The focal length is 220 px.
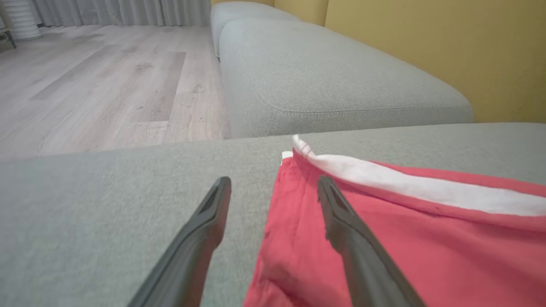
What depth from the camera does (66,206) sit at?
154mm

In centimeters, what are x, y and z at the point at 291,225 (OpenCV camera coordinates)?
(1.2, 4.6, 13.9)

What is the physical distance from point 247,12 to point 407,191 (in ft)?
5.060

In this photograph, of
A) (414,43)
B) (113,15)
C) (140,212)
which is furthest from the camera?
(113,15)

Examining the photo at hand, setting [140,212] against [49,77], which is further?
[49,77]

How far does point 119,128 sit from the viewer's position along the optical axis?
36.18 inches

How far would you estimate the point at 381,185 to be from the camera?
0.524 ft

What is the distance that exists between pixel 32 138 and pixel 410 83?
129.5cm

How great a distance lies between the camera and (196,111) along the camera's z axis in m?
1.076

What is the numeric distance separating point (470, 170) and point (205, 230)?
262 millimetres

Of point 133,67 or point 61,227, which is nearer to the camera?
point 61,227

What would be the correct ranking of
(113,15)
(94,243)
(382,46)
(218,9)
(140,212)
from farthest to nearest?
(113,15) → (218,9) → (382,46) → (140,212) → (94,243)

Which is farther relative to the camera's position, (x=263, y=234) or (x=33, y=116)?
(x=33, y=116)

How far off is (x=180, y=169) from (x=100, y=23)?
143.59 inches

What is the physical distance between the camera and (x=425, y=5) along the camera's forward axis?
69.0 cm

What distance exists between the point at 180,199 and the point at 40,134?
1.100m

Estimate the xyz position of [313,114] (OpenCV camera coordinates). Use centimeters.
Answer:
(7.5, -7.2, 41.5)

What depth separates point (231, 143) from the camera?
24.0 cm

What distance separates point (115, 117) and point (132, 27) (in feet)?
7.787

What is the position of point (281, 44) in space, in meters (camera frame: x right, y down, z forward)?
(0.027, -0.337, 0.699)

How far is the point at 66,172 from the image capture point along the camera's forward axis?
0.618ft

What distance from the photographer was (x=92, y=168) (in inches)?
7.64

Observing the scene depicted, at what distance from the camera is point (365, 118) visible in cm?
43.9
